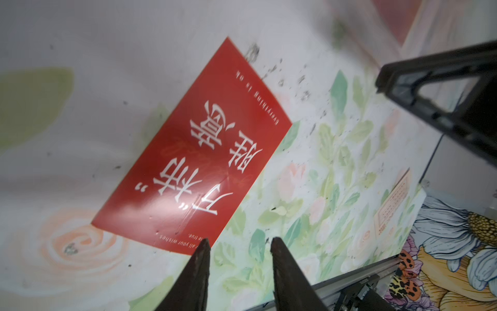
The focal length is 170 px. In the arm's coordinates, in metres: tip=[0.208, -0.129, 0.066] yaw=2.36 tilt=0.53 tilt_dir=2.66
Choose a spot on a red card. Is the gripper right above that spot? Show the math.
Red card: pixel (173, 203)
Where the gripper would land: (209, 195)
Gap right in the image ≈ -0.027 m
Gap up in the image ≈ 0.002 m
Image right, in the arm's axes = (cos(yaw), sin(yaw)) = (cos(2.36), sin(2.36)) = (-0.710, 0.704)
Image up, in the arm's axes = (-sin(yaw), cos(yaw)) = (-0.704, -0.710)
Move = gap right × image right + gap up × image up = -0.027 × (-0.710, 0.704) + 0.002 × (-0.704, -0.710) = (0.018, -0.020) m
New position = tip + move = (0.208, -0.129) + (0.018, -0.020) = (0.226, -0.149) m
Length of the move = √(0.018² + (-0.020)²) = 0.027 m
Lined up (within 0.02 m)? 0.027 ≥ 0.02, so no
